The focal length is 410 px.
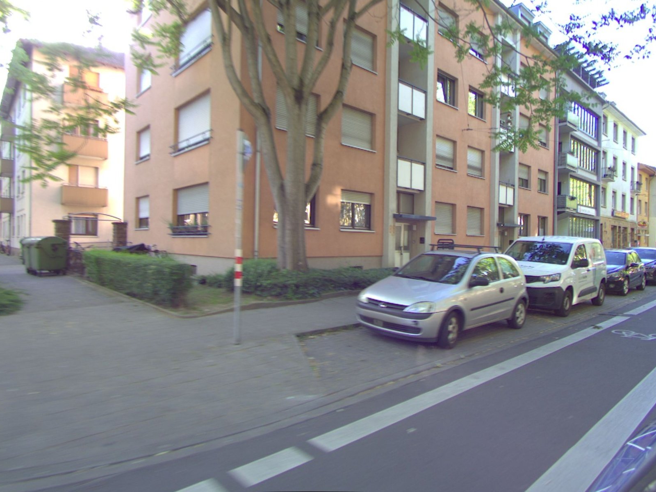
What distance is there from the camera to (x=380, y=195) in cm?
1548

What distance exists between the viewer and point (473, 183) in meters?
20.3

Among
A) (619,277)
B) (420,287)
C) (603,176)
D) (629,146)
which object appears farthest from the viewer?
(629,146)

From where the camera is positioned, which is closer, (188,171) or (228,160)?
(228,160)

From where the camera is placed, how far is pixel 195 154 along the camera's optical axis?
13.5m

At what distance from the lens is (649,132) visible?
45198 mm

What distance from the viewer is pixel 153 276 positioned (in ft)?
26.9

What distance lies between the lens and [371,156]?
15.2 metres

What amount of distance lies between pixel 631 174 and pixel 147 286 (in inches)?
1911

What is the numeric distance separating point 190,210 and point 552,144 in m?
24.3

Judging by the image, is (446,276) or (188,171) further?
(188,171)

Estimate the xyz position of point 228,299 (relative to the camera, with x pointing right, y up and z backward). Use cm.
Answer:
(-216, -111, -880)

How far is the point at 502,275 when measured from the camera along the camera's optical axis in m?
7.28

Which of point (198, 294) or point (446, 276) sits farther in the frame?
point (198, 294)

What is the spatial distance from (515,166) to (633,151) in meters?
29.0

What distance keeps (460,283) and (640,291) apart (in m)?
11.6

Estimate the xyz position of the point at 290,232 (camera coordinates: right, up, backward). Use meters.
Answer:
(-0.88, 0.30, -9.52)

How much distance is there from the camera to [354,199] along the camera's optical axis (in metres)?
14.8

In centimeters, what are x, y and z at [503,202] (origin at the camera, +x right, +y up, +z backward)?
(961, 230, -2273)

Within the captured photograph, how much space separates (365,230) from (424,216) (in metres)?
2.80

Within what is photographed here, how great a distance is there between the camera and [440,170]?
18.3 meters

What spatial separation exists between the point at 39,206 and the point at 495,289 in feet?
81.2

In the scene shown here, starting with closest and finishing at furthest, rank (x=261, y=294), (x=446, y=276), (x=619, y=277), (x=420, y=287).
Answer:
(x=420, y=287), (x=446, y=276), (x=261, y=294), (x=619, y=277)
